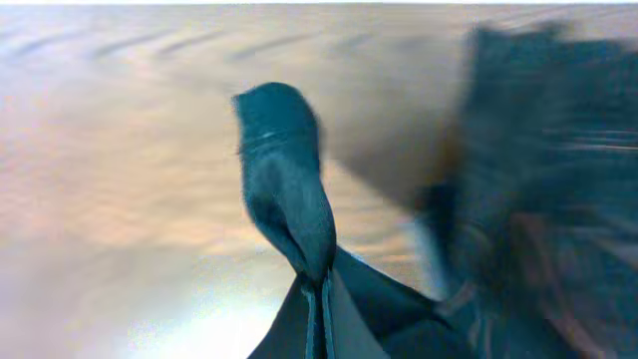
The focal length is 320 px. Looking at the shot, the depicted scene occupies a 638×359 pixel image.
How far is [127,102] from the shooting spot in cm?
41.2

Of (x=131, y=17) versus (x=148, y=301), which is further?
(x=131, y=17)

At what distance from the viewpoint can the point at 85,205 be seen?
0.369 metres

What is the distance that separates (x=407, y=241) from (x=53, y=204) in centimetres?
40.2

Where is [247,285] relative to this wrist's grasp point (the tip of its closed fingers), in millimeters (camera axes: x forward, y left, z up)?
(236, 70, -75)

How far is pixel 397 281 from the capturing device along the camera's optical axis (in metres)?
0.323

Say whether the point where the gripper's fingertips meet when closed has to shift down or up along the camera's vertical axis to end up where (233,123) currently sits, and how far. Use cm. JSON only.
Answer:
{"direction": "up", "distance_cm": 10.2}

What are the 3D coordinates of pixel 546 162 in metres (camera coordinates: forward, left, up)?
(0.344, -0.248, 0.017)

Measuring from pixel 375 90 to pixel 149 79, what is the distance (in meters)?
0.294

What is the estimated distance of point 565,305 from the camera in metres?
0.294

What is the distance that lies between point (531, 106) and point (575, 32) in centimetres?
13.7

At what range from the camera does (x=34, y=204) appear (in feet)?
1.222

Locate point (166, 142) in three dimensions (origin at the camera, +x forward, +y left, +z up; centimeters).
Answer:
(39.0, 18.0, 4.3)

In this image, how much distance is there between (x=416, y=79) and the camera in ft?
1.311

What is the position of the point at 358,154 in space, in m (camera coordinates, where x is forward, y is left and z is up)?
(0.371, -0.048, 0.027)

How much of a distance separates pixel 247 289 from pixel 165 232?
0.366 ft

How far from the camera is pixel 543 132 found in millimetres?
357

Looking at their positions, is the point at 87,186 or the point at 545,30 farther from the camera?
the point at 545,30

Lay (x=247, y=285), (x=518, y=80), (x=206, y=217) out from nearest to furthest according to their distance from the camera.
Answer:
(x=247, y=285) < (x=206, y=217) < (x=518, y=80)

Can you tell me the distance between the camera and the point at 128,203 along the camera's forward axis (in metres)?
0.367

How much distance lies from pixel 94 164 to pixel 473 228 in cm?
43.6

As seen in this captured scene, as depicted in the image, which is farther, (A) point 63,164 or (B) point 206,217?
(A) point 63,164

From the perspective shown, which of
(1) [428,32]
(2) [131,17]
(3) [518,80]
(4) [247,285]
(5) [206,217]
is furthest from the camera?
(2) [131,17]

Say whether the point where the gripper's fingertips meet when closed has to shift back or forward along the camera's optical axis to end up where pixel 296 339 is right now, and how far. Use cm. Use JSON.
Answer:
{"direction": "back", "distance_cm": 3.4}

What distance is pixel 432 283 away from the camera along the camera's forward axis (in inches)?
12.58

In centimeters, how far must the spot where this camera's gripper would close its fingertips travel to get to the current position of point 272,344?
3.6

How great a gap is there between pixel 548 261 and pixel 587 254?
0.037 metres
